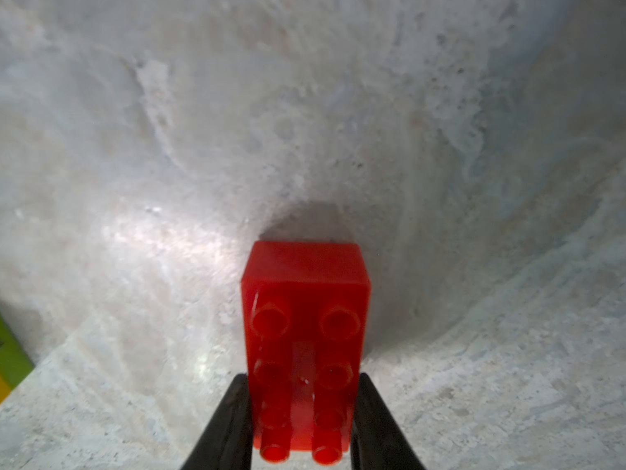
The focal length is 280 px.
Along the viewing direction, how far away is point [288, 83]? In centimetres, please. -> 6.6
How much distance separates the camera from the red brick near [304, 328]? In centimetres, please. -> 7.3
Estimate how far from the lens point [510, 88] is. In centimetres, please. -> 7.0
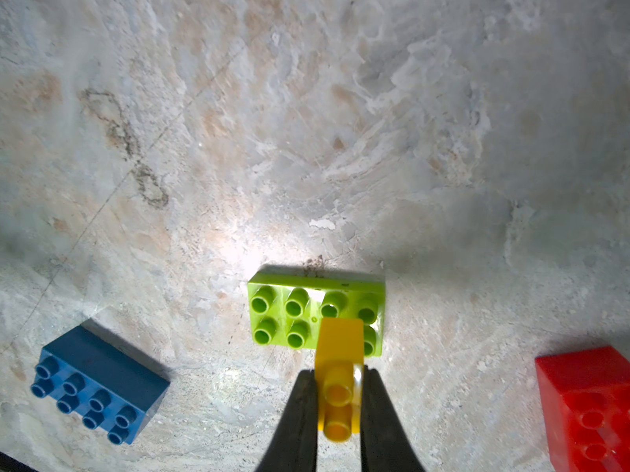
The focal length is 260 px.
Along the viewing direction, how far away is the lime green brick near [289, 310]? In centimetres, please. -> 11.9
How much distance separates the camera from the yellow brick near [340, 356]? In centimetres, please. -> 9.0
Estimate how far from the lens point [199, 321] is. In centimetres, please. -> 14.9
